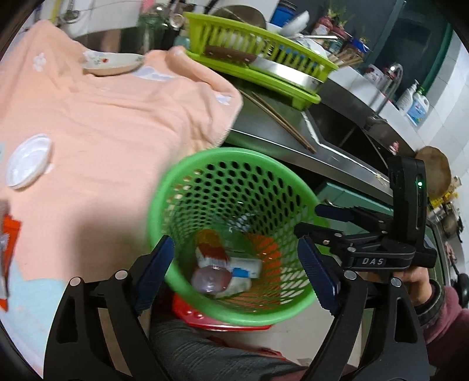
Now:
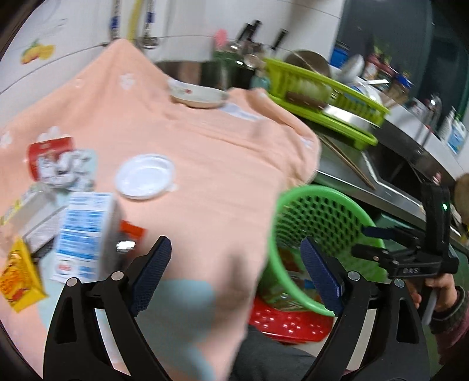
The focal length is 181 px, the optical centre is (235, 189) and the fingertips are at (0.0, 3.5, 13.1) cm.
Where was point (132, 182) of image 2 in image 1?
[19, 170]
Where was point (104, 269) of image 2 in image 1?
out of view
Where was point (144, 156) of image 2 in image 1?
[33, 138]
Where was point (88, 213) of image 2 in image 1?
out of view
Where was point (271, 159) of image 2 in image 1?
[162, 119]
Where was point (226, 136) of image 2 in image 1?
[118, 100]
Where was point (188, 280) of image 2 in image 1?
[49, 279]
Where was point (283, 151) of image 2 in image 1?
[184, 108]
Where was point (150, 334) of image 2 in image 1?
out of view
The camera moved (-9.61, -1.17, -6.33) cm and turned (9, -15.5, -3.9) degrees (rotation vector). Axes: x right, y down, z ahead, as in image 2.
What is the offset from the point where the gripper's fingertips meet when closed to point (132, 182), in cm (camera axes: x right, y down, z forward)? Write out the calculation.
Match in image 1: (19, 170)
Lens distortion: too large to triangulate
Depth: about 23.6 cm
Right of the camera: about -15.3 cm
Down from the camera: about -1.1 cm
From the fingertips = (right, down, depth) - fingertips = (-15.3, -1.1, 23.6) - (0.0, 3.5, 13.1) = (-15.3, -4.6, 10.5) cm
Between the fingers? no
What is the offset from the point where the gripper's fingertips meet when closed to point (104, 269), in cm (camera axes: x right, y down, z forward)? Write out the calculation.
Match in image 1: out of view, so can't triangulate
Depth: about 12.0 cm
Right of the camera: about -11.9 cm
Down from the camera: about 7.3 cm
From the fingertips = (right, down, depth) - fingertips = (-11.9, 7.3, 12.0) - (0.0, 3.5, 13.1) = (-11.9, 3.8, -1.1) cm
Between the fingers? no
